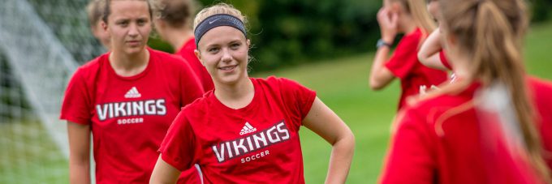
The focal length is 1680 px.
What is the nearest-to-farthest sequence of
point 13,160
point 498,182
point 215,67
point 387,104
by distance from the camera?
point 498,182 → point 215,67 → point 13,160 → point 387,104

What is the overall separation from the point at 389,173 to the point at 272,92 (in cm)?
270

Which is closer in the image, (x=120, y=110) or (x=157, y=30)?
(x=120, y=110)

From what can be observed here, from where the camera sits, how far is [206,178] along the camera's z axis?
739 cm

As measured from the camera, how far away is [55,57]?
23609 millimetres

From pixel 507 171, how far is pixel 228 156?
2.75m

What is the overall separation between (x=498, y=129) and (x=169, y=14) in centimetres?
636

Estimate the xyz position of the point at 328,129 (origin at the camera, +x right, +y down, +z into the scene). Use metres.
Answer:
(0.24, 0.17, 7.81)

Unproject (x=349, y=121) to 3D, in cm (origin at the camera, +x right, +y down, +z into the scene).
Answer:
(177, 72, 4044)

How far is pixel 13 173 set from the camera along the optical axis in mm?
28328

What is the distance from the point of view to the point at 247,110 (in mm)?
7398

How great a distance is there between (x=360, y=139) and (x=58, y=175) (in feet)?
22.2

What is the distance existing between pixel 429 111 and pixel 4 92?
3199cm

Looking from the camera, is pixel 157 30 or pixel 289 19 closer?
pixel 157 30

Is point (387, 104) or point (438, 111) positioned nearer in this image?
point (438, 111)

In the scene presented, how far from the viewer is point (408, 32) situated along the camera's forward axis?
1205 cm

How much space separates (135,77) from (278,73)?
196ft

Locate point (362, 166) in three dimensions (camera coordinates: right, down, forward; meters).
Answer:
(1.28, 1.10, 24.86)

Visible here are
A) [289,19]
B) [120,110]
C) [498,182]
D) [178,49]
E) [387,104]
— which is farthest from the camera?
[289,19]

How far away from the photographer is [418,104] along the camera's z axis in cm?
482

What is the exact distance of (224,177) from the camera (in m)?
7.24

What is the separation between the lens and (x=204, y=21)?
24.6 ft

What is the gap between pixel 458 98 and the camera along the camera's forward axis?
4.76m
